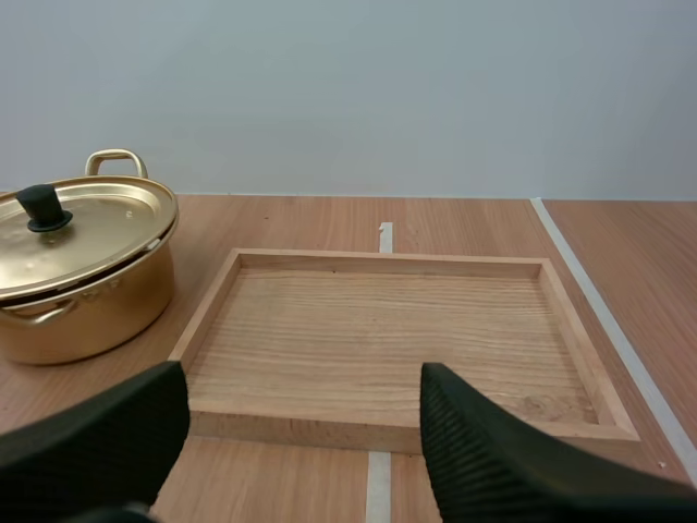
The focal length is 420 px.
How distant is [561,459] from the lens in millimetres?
64

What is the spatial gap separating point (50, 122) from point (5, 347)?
0.316 m

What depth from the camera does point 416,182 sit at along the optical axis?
18.60 inches

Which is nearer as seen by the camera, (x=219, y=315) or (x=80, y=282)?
(x=80, y=282)

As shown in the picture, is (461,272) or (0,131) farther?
(0,131)

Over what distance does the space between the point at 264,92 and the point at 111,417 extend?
1.334 ft

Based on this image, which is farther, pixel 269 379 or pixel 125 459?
pixel 269 379

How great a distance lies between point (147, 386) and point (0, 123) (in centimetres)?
55.2

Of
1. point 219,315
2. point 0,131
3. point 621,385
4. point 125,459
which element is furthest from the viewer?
point 0,131

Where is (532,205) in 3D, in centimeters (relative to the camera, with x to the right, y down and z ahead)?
(19.7, -6.6, 45.9)

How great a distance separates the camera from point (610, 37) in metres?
0.375

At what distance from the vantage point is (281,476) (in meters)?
0.222

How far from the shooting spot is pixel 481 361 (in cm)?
27.2

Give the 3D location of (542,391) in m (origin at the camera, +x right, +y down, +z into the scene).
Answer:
(0.115, 0.076, 0.252)

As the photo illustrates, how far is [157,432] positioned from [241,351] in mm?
190

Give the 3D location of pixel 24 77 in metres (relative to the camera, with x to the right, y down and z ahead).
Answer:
(-0.346, -0.199, 0.443)

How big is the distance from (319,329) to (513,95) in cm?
30.0

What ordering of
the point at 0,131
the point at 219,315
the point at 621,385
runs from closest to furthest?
the point at 621,385 < the point at 219,315 < the point at 0,131

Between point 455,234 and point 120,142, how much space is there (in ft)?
1.268

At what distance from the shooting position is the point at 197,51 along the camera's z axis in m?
0.412

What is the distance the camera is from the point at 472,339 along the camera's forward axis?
288mm

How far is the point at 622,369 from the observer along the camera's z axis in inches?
10.70

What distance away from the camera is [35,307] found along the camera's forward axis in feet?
0.789
